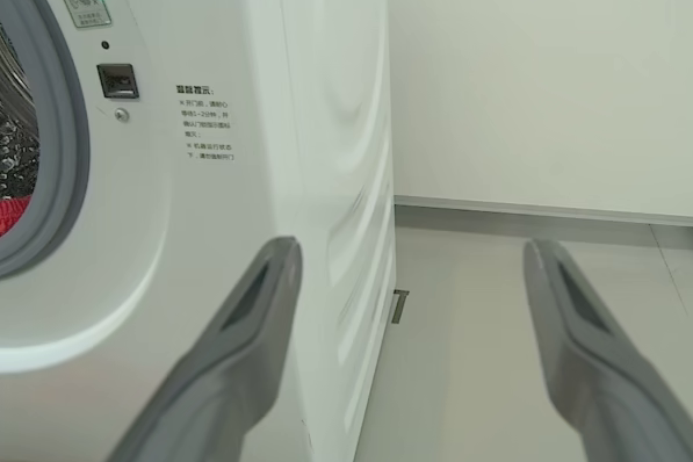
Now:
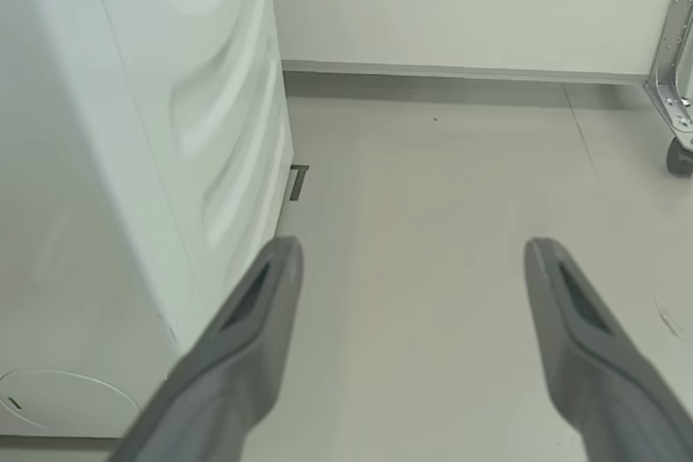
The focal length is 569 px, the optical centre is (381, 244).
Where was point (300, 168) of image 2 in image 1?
[401, 293]
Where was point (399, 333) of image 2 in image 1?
[496, 456]
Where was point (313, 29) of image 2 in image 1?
[422, 172]
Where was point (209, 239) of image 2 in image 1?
[339, 355]
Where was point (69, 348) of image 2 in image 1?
hidden
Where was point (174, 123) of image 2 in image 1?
[328, 258]
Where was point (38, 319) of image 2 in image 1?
hidden
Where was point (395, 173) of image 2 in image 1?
[490, 301]
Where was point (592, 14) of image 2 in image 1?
[679, 164]
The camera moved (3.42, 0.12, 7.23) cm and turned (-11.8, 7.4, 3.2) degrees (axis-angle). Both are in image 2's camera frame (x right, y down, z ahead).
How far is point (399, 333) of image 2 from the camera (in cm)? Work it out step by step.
Same point in image 1: (496, 456)
Lens distortion: small
Corrected for the turn = (496, 456) rotated by (11.8, -7.4, -3.2) degrees = (425, 324)
Disparity in x = 425 − 399 = 26 px
Pixels from centre = 425 − 381 = 44 px
Depth = (focal length × move right − pixels from centre × move ahead) ÷ disparity = (569 × 3.42 − 44 × 7.23) ÷ 26 = (1945.98 − 318.12) ÷ 26 = 1627.86 ÷ 26 = 62.6 cm
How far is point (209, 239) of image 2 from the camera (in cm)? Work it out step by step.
Same point in image 1: (339, 355)
Lens distortion: small
Corrected for the turn = (339, 355) rotated by (11.8, -7.4, -3.2) degrees = (268, 241)
Disparity in x = 268 − 209 = 59 px
Pixels from centre = 268 − 381 = -113 px
Depth = (focal length × move right − pixels from centre × move ahead) ÷ disparity = (569 × 3.42 − (-113) × 7.23) ÷ 59 = (1945.98 − (-816.99)) ÷ 59 = 2762.97 ÷ 59 = 46.8 cm
